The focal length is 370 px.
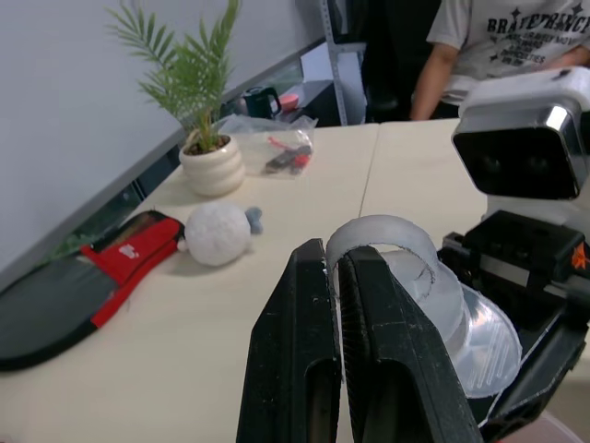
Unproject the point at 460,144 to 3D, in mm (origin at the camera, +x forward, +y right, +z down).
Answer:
(149, 68, -32)

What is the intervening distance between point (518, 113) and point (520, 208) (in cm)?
4.8

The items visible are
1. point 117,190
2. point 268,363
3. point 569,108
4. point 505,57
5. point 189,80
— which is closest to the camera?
point 268,363

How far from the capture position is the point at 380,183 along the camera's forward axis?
1.802 feet

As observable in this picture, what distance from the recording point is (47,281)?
477mm

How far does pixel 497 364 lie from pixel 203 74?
52.8 centimetres

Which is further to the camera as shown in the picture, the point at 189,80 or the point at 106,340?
the point at 189,80

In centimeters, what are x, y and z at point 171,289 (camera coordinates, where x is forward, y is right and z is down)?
(44.2, -15.1, 8.2)

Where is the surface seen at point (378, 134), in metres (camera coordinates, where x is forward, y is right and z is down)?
(0.692, 0.158, -0.168)

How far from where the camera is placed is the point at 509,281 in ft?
0.476

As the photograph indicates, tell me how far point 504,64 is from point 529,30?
9.5 cm

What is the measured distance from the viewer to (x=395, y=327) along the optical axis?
6.5 centimetres

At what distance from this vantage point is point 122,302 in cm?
43.3

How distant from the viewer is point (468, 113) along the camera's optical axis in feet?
0.479

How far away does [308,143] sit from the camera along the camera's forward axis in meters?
0.668

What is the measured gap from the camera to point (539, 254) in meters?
0.134

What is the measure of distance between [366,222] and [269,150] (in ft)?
1.914

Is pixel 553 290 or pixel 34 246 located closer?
pixel 553 290

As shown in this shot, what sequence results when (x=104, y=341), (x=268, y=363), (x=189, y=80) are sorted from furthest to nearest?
(x=189, y=80), (x=104, y=341), (x=268, y=363)

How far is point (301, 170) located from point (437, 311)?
54.1cm

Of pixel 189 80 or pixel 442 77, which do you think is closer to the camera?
pixel 189 80

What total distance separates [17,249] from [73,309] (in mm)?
311

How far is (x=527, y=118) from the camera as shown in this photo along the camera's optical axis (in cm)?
12.7
